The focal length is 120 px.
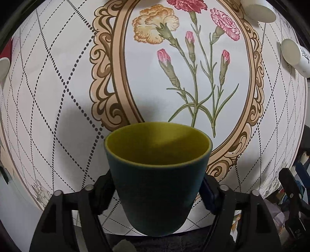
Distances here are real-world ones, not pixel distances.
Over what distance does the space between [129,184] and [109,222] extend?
11.16 inches

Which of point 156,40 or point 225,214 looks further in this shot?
point 156,40

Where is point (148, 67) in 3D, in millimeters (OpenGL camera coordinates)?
(-9, 80, -134)

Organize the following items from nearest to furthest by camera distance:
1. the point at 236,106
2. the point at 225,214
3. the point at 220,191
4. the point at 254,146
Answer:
the point at 225,214
the point at 220,191
the point at 236,106
the point at 254,146

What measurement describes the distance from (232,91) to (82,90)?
21.9 cm

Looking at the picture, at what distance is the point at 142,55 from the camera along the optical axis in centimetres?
12.8

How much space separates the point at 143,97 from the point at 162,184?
4.46 inches

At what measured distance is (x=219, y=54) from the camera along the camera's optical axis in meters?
0.13

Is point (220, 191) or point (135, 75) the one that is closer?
point (220, 191)

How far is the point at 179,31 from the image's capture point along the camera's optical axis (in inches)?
4.63

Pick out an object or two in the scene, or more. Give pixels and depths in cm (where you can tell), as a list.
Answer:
- cloth (58, 97)
- cup (158, 174): 5.7 cm

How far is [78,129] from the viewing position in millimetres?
151

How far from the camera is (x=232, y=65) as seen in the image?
0.441ft

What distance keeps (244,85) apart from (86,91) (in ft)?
0.79

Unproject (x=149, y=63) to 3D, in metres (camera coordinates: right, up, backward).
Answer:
(-0.008, 0.086, -0.132)

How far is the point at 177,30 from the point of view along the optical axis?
0.384ft

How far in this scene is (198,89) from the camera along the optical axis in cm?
14.6

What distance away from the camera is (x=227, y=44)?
122 millimetres
